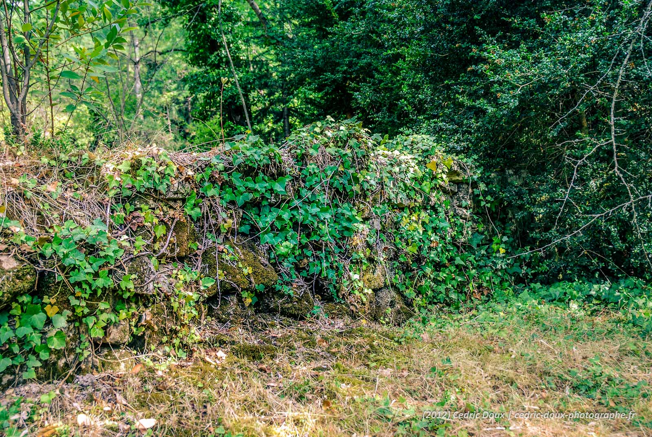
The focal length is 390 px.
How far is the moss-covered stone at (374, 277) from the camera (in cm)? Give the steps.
Edges: (372, 265), (372, 289)
Real size ~ 26.1 cm
Apparent size = 289 - 265 = 24 px
Depth = focal length * real size / apparent size = 390 * 26.1 / 24 = 424.1 cm
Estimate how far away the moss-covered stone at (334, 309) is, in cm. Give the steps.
Edges: (323, 310), (349, 310)
Real size ~ 27.3 cm
Apparent size = 349 - 323 = 26 px
Depth = focal length * real size / apparent size = 390 * 27.3 / 26 = 409.5 cm
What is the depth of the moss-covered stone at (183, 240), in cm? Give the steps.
Edges: (189, 220), (176, 257)
Real size ~ 33.9 cm
Apparent size = sqrt((189 - 176)**2 + (257 - 220)**2) = 39 px
Depth = focal length * real size / apparent size = 390 * 33.9 / 39 = 339.0 cm
